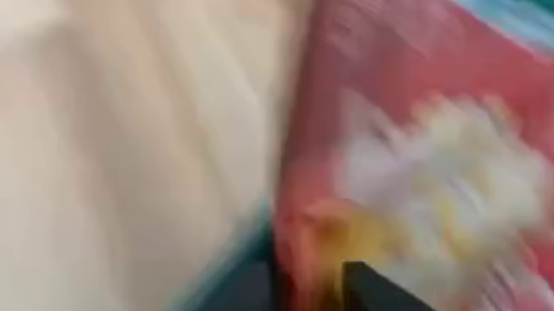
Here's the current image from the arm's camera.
- Between the red popcorn bag at (x=486, y=231) and the spot at (x=94, y=140), which is nearer the lens?
- the red popcorn bag at (x=486, y=231)
- Not the pixel distance, the real one: how far is the spot at (x=507, y=69) from the red popcorn bag at (x=486, y=231)? No need to be exact.
- 3 cm
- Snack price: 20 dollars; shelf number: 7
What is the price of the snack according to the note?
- The snack's price is 20 dollars.
- Tell me which of the spot at (x=388, y=151) and the spot at (x=149, y=157) is more distant from the lens.
- the spot at (x=149, y=157)
- The spot at (x=512, y=163) to the spot at (x=388, y=151), how far? No need to be exact.
- 3 cm
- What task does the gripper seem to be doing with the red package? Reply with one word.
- Grasping
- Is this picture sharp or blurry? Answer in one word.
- Blurry
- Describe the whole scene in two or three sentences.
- A red package with white and yellow printing fills much of the right side of a very blurry close-up. Pale beige surface takes up the left side, with some teal showing beside the package. A dark shape pokes in at the bottom edge.
